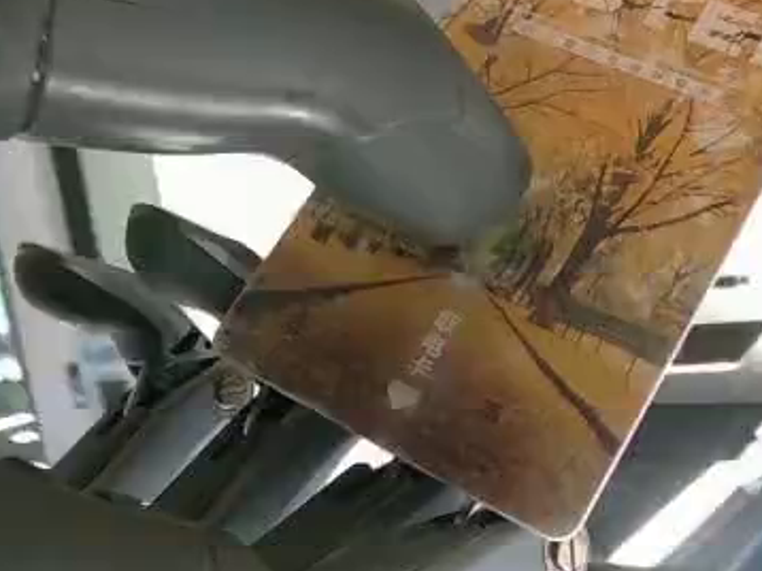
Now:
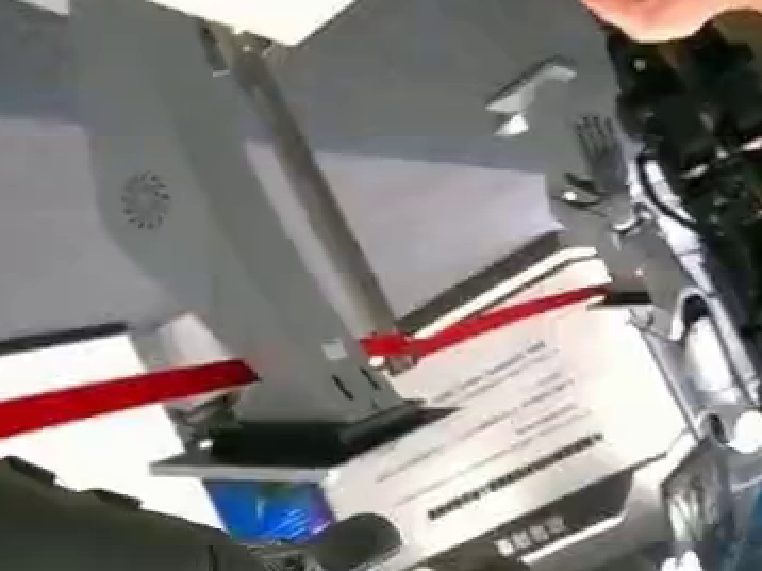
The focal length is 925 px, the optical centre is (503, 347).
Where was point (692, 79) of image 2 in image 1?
out of view
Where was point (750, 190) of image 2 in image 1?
out of view
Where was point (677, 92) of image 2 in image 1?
out of view
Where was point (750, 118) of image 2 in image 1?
out of view
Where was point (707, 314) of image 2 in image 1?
out of view
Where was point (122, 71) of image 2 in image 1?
out of view
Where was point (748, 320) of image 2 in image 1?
out of view
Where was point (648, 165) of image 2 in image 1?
out of view
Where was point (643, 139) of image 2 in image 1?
out of view
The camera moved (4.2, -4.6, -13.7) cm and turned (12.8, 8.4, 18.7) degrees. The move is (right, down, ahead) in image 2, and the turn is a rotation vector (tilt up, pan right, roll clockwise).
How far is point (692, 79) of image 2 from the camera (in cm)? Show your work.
Match in image 1: out of view, so can't triangulate
Estimated depth ≈ 206.4 cm
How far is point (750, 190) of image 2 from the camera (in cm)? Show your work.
Match in image 1: out of view, so can't triangulate
Estimated depth ≈ 204.2 cm
